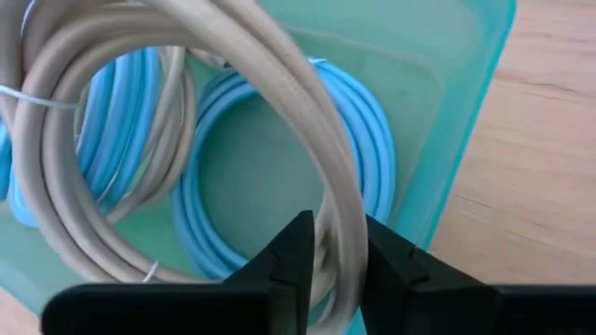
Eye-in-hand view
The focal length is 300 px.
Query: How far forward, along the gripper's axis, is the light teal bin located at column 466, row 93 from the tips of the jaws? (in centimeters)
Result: Roughly 4.4 cm ahead of the tips.
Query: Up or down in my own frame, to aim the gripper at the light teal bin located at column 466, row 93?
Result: Go up.
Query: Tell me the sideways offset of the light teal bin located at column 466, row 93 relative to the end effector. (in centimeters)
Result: About 6.5 cm right, I think.
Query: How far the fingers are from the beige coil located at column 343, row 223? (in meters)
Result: Close to 0.035 m.
